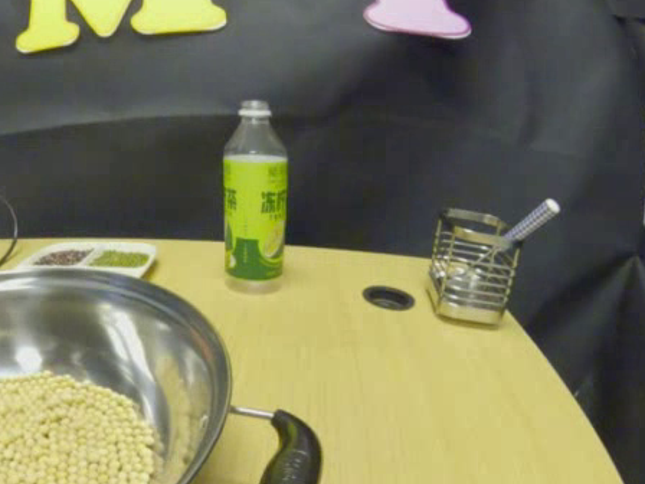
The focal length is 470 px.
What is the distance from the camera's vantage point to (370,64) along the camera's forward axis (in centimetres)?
68.0

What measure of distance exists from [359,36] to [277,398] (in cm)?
62.4

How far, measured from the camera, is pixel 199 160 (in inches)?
27.22

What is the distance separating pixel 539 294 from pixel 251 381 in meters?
0.663

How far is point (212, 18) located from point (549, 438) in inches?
28.88

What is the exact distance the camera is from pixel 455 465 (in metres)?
0.246

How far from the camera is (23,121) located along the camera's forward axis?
2.109 feet

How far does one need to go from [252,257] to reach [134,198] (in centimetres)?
34.3

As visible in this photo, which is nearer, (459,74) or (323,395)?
(323,395)

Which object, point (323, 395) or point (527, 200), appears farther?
point (527, 200)

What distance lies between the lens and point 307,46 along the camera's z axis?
2.194 feet

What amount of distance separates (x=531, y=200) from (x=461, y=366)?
1.650 feet

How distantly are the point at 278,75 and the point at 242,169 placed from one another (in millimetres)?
328

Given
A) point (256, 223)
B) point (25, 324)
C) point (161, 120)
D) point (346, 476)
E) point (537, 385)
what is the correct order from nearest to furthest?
point (346, 476) → point (25, 324) → point (537, 385) → point (256, 223) → point (161, 120)

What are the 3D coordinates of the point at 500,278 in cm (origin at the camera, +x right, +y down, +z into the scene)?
(18.1, 2.9, 44.6)

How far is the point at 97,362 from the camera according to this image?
263 mm

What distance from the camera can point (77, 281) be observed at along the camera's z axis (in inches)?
11.14

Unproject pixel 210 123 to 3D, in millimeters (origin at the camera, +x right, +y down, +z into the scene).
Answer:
(-154, -211, 681)

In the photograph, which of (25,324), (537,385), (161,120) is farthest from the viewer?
(161,120)

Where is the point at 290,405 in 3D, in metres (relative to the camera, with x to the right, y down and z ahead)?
(-0.018, 0.121, 0.288)

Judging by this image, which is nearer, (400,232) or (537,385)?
(537,385)

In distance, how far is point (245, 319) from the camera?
40.7 centimetres

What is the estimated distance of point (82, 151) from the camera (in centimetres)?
66.6
